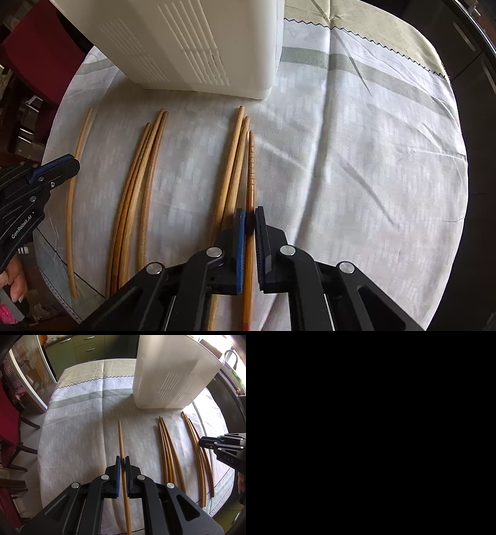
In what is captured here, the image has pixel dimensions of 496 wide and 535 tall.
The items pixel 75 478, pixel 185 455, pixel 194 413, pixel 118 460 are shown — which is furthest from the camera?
pixel 194 413

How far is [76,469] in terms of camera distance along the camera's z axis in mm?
138

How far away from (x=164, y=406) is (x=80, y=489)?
0.199 metres

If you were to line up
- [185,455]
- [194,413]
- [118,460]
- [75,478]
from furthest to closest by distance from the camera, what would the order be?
1. [194,413]
2. [185,455]
3. [75,478]
4. [118,460]

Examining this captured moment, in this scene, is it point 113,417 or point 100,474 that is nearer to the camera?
point 100,474

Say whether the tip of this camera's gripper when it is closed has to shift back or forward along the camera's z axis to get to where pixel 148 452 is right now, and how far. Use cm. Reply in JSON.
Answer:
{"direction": "forward", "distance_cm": 2.4}

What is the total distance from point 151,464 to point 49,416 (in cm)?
23.7

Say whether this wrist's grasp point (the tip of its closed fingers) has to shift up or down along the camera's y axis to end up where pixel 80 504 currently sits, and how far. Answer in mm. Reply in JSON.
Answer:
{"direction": "down", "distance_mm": 20}

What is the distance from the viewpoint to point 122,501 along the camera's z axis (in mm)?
125

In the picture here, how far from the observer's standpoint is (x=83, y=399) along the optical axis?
18.6 centimetres

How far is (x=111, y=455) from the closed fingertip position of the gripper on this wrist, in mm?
26

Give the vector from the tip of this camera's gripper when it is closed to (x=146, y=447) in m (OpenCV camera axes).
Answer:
(0.041, -0.015, 0.027)

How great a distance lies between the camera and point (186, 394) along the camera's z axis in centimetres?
13.5

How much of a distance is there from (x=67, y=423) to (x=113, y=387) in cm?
13.3

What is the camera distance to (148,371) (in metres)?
0.097

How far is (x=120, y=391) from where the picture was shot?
19.8 centimetres

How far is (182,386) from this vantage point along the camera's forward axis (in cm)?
11.8

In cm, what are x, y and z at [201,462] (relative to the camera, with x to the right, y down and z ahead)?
(17.4, 5.9, 14.7)

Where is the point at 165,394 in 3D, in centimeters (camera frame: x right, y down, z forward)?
(7.4, -7.1, 14.0)

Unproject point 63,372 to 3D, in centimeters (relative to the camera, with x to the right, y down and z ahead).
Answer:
(-21.3, -22.9, 23.3)

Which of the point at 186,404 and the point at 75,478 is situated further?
the point at 186,404

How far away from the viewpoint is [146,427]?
170 mm

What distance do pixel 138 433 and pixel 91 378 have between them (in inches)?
7.56

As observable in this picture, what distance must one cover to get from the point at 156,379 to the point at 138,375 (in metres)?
0.032

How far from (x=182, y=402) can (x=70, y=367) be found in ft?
1.226

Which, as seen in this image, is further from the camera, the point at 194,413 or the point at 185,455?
the point at 194,413

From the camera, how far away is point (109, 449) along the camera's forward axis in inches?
6.01
